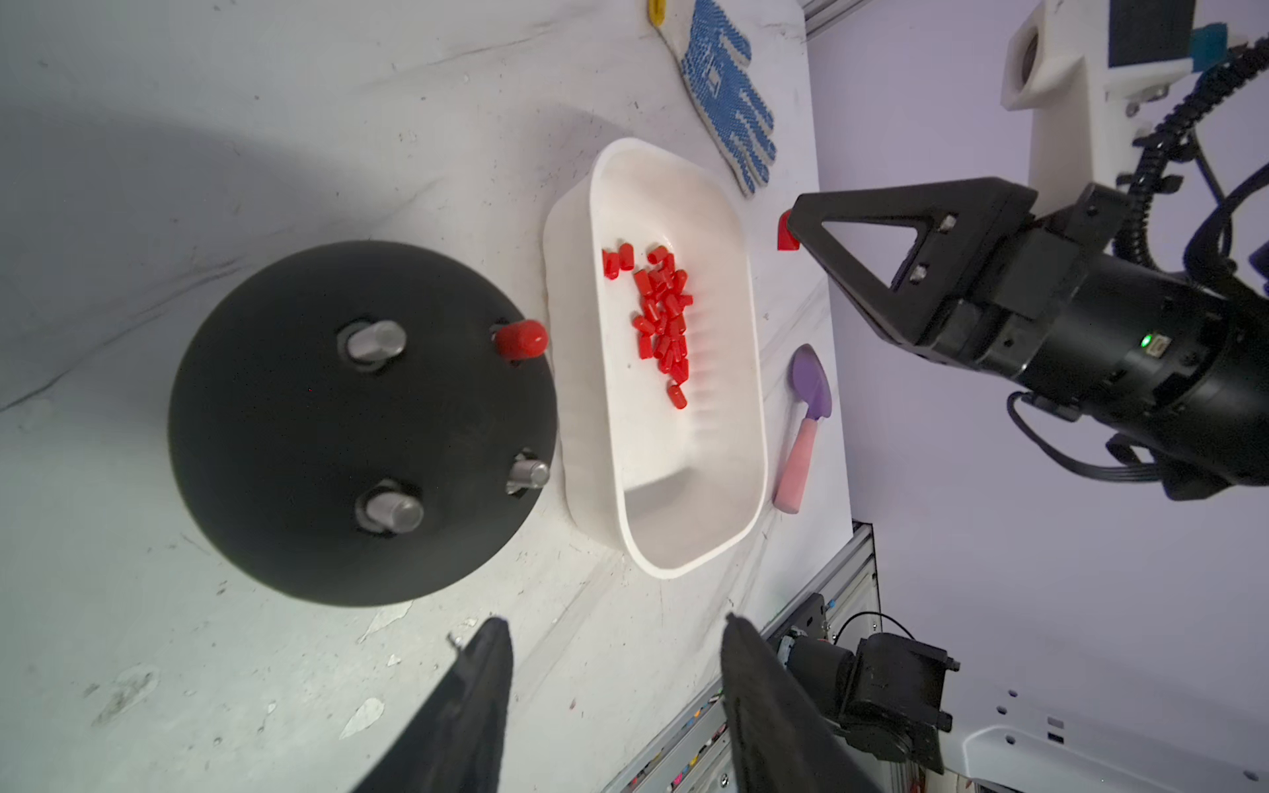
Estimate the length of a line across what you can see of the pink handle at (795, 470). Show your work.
True size ≈ 10.4 cm
Edge pixels: (785, 511), (808, 418)
Size in the image = √((808 − 785)² + (511 − 418)²) = 96 px
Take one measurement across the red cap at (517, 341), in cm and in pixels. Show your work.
True size ≈ 1.6 cm
Edge pixels: (496, 347), (547, 334)
Size in the image = √((547 − 496)² + (347 − 334)²) = 53 px
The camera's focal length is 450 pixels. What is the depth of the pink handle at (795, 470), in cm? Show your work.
Distance = focal length × true size ÷ size in the image = 450 × 10.4 ÷ 96 = 48.8 cm
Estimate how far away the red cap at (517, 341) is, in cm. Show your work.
Distance = focal length × true size ÷ size in the image = 450 × 1.6 ÷ 53 = 13.6 cm
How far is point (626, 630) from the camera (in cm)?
32.5
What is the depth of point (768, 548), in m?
0.473
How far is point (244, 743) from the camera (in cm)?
17.7
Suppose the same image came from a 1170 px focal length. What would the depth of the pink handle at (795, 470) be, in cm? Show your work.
Distance = focal length × true size ÷ size in the image = 1170 × 10.4 ÷ 96 = 126.8 cm
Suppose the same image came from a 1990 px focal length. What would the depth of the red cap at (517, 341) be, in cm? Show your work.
Distance = focal length × true size ÷ size in the image = 1990 × 1.6 ÷ 53 = 60.1 cm
